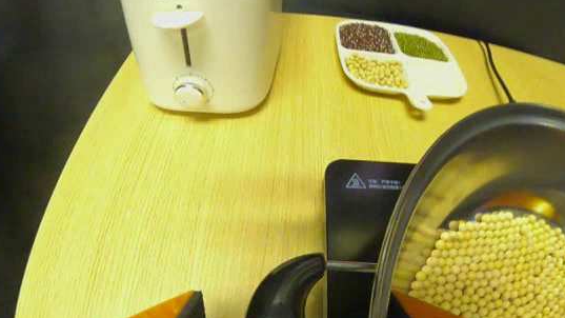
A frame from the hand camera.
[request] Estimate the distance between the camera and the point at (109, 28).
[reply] 15.4 in
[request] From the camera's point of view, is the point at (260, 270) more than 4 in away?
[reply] Yes
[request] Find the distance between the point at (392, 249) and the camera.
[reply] 4.5 in
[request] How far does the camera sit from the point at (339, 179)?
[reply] 8.1 in
